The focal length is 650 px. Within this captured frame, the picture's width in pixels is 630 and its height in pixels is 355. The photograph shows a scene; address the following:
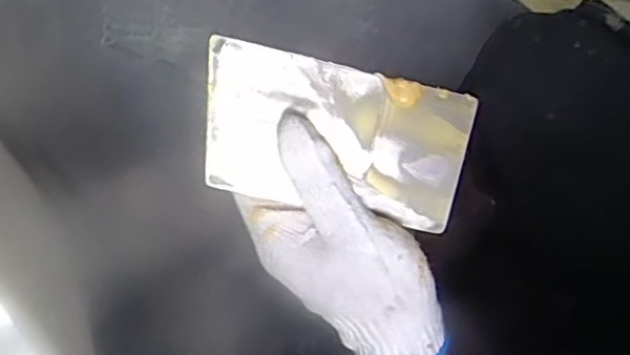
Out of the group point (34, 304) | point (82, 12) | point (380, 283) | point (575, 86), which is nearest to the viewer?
point (34, 304)

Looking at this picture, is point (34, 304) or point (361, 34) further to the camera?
point (361, 34)

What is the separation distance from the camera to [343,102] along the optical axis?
33.3 centimetres

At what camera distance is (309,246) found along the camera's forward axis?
331mm

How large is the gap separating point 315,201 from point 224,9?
0.77 metres

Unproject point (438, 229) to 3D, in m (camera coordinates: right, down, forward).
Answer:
(0.067, 0.028, 0.353)

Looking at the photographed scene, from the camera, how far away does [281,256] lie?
1.100 feet

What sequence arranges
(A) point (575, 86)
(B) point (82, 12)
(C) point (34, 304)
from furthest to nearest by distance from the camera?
(B) point (82, 12) → (A) point (575, 86) → (C) point (34, 304)

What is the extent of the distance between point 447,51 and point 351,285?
837 mm

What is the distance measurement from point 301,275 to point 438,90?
0.12 metres

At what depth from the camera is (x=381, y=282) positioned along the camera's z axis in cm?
32.1

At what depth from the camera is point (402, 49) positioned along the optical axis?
3.565 ft

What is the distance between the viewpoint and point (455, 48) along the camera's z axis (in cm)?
108.5

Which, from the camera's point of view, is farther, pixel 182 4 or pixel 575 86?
pixel 182 4

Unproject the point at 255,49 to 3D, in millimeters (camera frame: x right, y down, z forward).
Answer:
(-29, -63, 324)

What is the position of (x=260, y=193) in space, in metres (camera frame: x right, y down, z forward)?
(-0.028, 0.008, 0.338)

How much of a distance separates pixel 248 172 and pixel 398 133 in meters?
0.08

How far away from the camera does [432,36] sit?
1.07 metres

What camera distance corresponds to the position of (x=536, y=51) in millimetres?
513

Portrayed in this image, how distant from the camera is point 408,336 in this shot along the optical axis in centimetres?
34.0

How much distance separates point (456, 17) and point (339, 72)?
76.8 cm

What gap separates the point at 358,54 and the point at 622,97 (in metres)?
0.62
